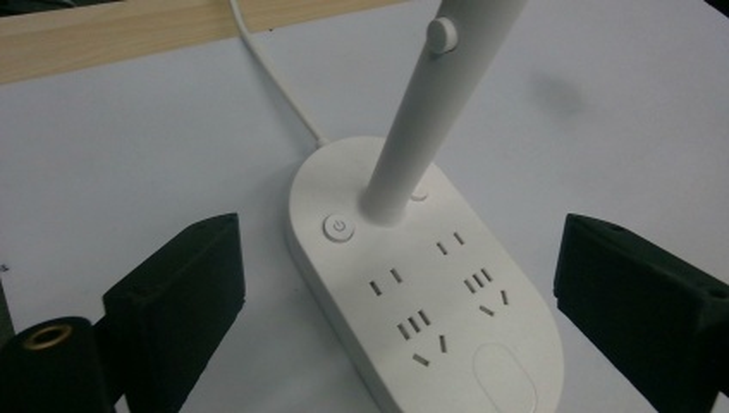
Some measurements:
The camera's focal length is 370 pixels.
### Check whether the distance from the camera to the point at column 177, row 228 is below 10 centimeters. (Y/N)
N

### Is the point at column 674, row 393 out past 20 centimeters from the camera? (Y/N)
N

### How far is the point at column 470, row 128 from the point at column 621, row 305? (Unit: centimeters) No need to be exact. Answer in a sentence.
The 3D distance between the point at column 470, row 128 and the point at column 621, row 305 comes to 24 centimeters.

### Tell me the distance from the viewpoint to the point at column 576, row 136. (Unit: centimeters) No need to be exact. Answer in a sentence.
In this image, the depth of the point at column 576, row 136 is roughly 32 centimeters.

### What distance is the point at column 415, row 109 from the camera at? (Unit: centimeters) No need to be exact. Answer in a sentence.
The depth of the point at column 415, row 109 is 13 centimeters.

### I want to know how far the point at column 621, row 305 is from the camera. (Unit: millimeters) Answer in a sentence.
The z-distance from the camera to the point at column 621, row 305 is 77 millimeters.

